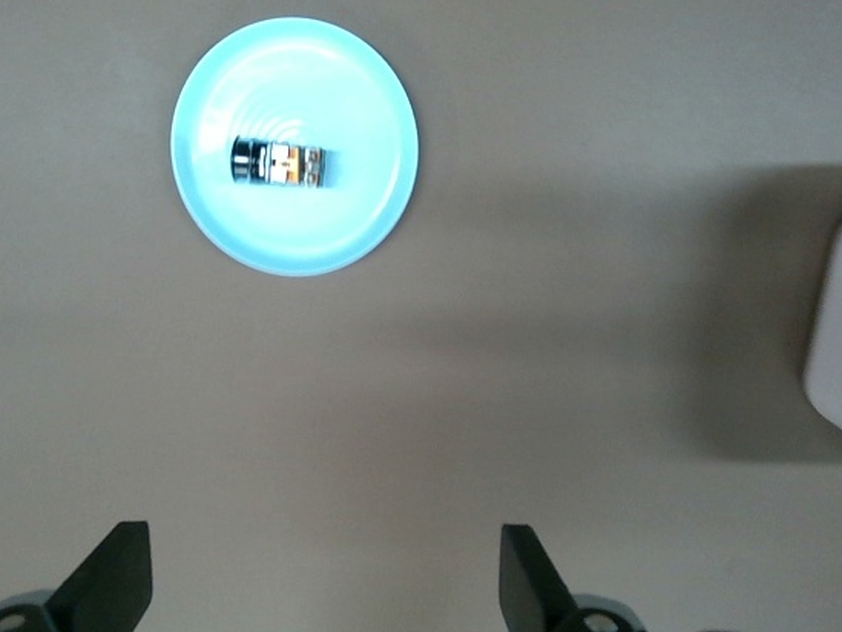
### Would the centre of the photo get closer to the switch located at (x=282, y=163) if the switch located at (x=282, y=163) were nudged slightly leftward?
no

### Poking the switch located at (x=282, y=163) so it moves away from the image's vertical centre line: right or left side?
right

